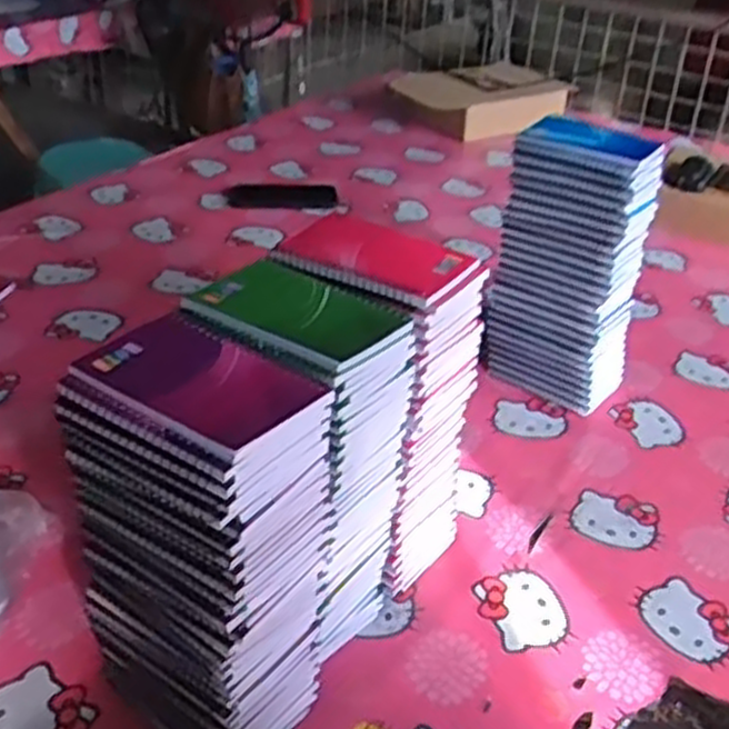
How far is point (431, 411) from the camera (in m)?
0.66
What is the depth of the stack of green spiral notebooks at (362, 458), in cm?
64.1
